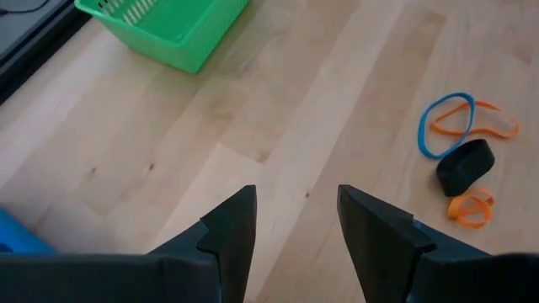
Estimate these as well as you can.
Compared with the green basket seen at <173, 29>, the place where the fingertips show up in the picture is lower.
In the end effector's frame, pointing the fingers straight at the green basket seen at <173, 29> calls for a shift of 11.8 centimetres left and 8.2 centimetres up.
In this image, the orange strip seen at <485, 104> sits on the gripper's right.
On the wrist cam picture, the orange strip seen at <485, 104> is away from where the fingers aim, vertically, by 1.2 centimetres up.
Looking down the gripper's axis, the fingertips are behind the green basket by 22.5 centimetres.
